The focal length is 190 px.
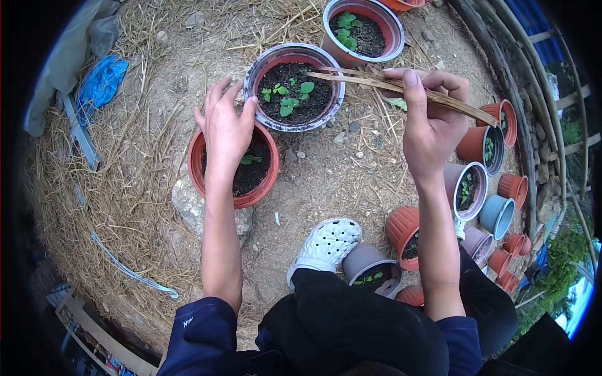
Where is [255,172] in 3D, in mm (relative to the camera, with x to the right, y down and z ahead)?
(-113, -41, 378)

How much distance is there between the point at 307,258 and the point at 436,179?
387 millimetres

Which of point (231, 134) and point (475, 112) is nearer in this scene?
point (475, 112)

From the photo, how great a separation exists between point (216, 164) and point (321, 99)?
23.4cm

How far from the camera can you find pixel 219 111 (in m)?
0.23

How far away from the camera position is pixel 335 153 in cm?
49.0

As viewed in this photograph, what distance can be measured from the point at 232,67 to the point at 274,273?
61.8 cm

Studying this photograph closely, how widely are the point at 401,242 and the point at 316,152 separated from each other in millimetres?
322

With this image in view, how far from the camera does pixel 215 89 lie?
0.25m

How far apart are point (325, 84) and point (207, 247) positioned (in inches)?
14.47

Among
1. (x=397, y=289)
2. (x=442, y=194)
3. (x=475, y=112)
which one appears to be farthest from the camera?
(x=397, y=289)

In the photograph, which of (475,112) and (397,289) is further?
(397,289)

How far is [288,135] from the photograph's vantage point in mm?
461

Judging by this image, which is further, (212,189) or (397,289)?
(397,289)

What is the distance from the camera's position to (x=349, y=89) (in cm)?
43.4

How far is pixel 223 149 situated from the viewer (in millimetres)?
235

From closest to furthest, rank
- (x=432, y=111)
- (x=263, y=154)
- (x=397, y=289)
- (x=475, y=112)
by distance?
(x=475, y=112), (x=432, y=111), (x=263, y=154), (x=397, y=289)

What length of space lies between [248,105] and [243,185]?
0.551 feet

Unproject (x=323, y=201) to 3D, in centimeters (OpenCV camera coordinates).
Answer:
(3.3, 2.3, 52.8)

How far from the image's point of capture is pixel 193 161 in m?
0.31

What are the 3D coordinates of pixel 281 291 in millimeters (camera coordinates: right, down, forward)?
(-104, 337, 598)

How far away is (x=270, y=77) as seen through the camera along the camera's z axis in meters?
0.33

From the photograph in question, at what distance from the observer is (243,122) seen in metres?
0.25
